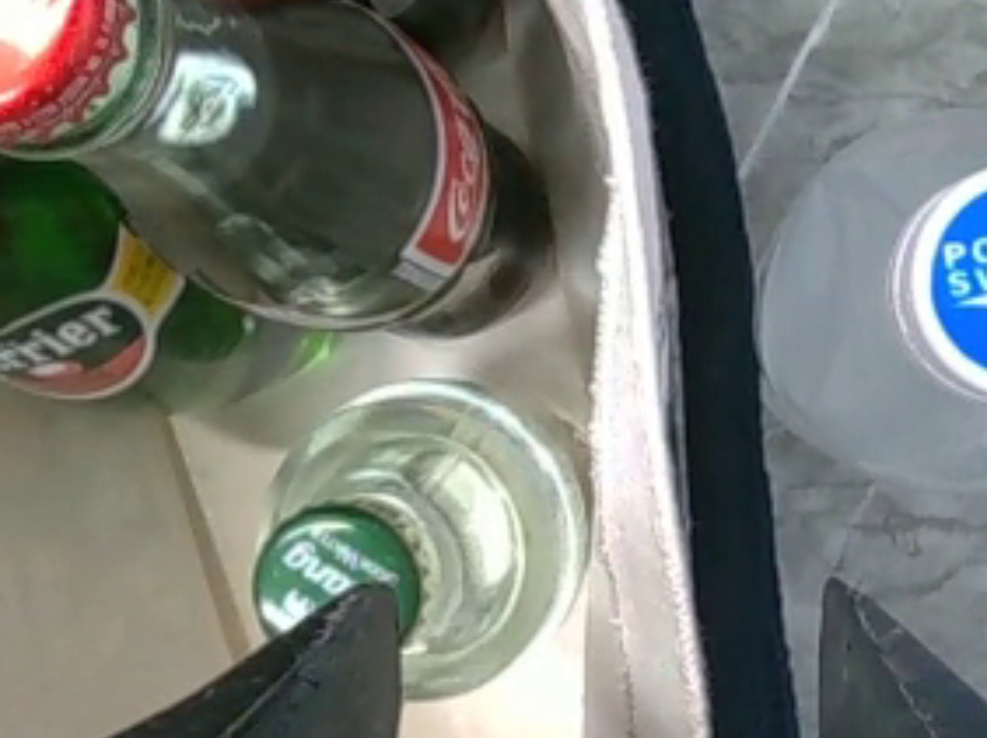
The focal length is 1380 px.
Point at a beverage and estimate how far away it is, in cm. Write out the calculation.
Pixel: (439, 494)
Endpoints: (285, 469), (568, 600)
Size in the image = sqrt((568 - 285)**2 + (600 - 469)**2) = 312 px
Real size ~ 5.9 cm
Distance = focal length * real size / size in the image = 1380 * 5.9 / 312 = 26.1 cm
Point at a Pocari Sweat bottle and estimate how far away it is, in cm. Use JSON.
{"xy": [953, 274], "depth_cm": 17.0}
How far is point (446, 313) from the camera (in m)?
0.32
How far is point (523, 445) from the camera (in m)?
0.28
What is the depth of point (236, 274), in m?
0.22
